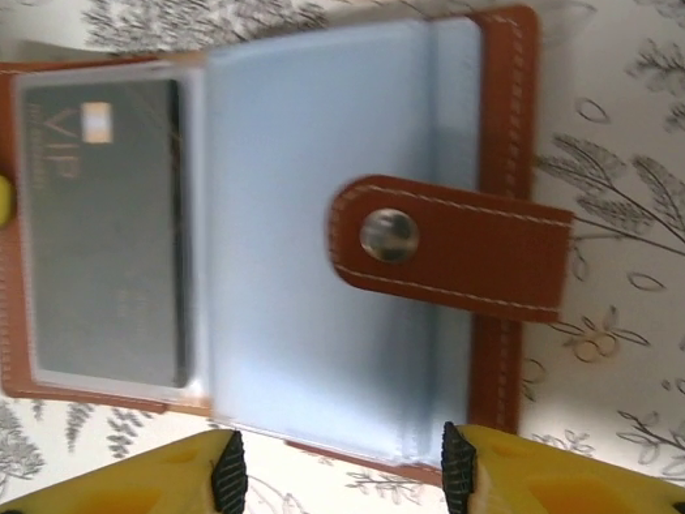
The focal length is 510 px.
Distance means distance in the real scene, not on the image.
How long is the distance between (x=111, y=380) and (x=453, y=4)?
138mm

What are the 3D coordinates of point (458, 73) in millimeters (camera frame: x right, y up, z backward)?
(24, 38, -106)

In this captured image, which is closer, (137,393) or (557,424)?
(557,424)

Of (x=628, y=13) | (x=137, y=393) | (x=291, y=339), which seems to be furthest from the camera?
(x=137, y=393)

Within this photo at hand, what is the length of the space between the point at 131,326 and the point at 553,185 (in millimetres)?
118

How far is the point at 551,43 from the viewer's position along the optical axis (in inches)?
4.18

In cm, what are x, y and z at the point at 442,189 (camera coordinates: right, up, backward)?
(2.0, 1.3, -10.0)

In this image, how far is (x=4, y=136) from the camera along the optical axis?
15.3cm

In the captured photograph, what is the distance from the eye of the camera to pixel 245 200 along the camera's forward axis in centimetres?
12.7

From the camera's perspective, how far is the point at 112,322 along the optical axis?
0.148m

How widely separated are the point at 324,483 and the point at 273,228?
7.3cm

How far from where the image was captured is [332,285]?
4.70 inches

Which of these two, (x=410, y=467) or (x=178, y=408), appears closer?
(x=410, y=467)

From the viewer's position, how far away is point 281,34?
0.423 ft

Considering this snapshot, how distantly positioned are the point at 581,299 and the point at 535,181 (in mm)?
27

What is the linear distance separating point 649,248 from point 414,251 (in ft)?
0.160

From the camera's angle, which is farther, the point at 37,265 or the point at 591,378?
the point at 37,265

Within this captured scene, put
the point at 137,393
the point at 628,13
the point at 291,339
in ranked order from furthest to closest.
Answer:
the point at 137,393 → the point at 291,339 → the point at 628,13

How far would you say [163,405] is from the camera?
150 millimetres

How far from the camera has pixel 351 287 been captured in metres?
0.118

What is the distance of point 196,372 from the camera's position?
0.142 meters

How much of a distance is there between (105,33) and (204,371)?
0.343 ft

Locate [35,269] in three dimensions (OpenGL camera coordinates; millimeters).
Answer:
(-95, -4, -155)
